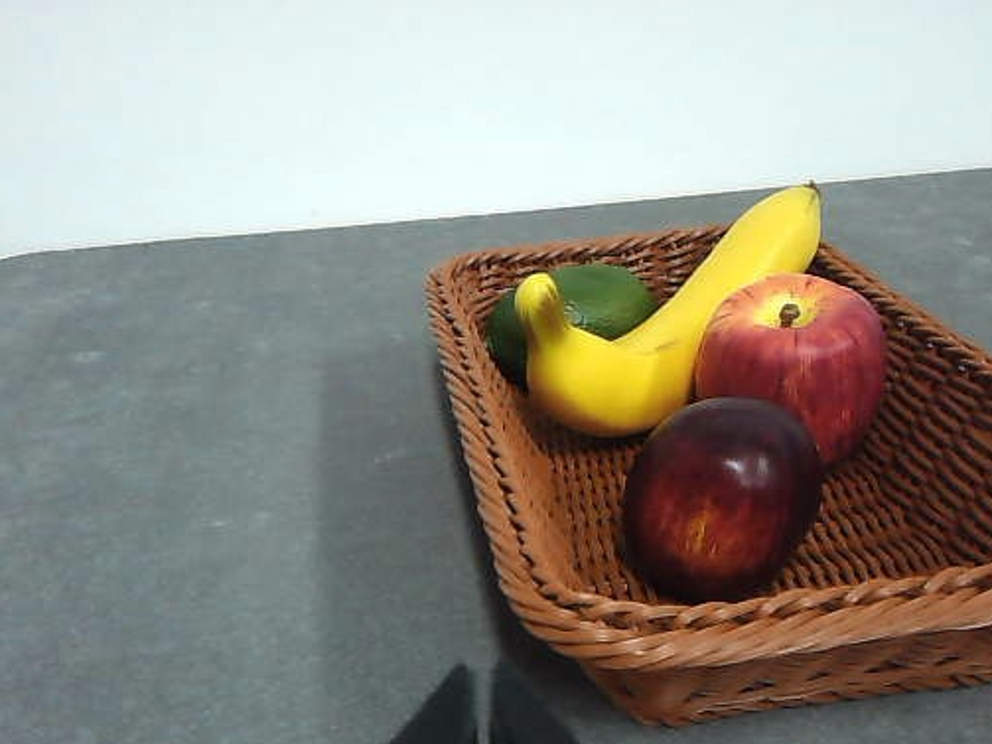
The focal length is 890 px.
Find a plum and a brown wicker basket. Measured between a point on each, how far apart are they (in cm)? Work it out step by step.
Plum: pixel (720, 496), depth ≈ 26.7 cm
Brown wicker basket: pixel (766, 632), depth ≈ 21.3 cm
Gap across the image ≈ 3.1 cm
Depth gap = 26.7 - 21.3 = 5.4 cm
Straight-line distance = √(gap across the image² + depth gap²) = √(3.1² + 5.4²) = 6.2 cm
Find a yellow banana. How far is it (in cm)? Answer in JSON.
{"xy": [667, 326], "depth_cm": 37.9}
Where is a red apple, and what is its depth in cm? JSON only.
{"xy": [793, 356], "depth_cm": 31.8}
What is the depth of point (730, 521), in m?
0.27
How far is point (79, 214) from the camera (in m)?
0.66
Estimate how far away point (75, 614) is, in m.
0.32
